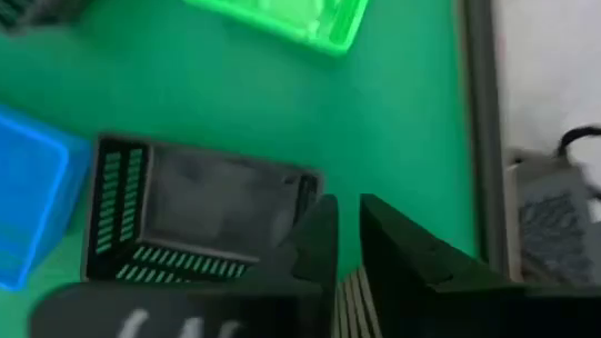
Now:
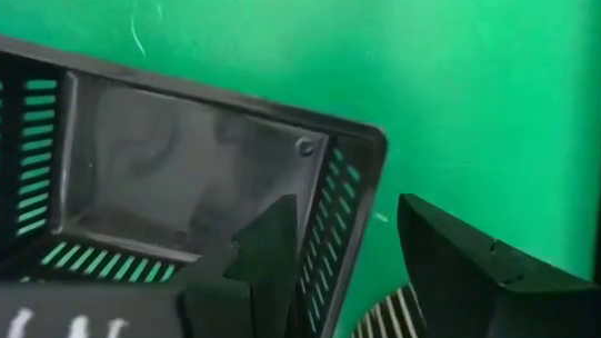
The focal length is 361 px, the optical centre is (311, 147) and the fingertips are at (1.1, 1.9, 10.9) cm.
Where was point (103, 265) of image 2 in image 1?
[169, 258]
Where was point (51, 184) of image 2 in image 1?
[136, 210]
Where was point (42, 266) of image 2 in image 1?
[134, 259]
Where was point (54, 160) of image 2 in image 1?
[139, 196]
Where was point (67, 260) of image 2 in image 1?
[147, 256]
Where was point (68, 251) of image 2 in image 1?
[147, 250]
